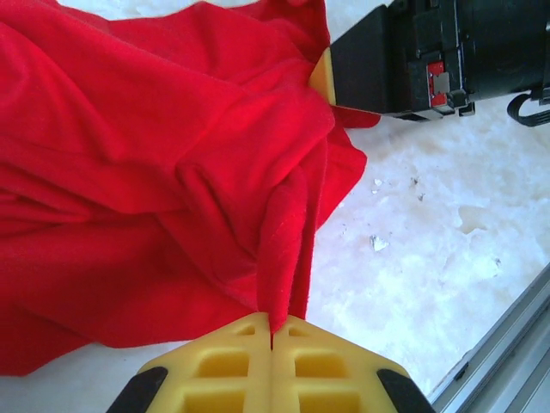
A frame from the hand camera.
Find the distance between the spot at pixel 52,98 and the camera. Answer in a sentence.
The photo places the spot at pixel 52,98 at a depth of 5.8 inches.

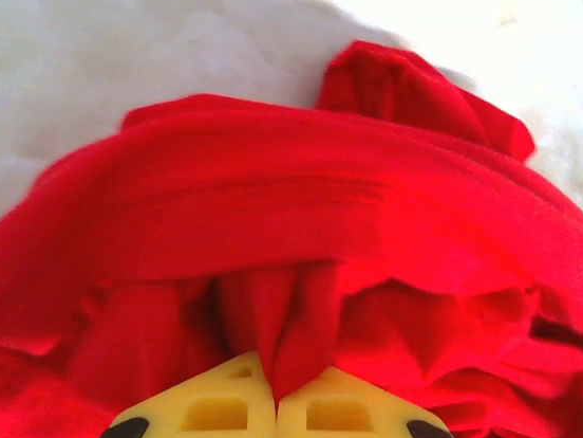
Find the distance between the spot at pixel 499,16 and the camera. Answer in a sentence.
The photo places the spot at pixel 499,16 at a depth of 9.6 inches.

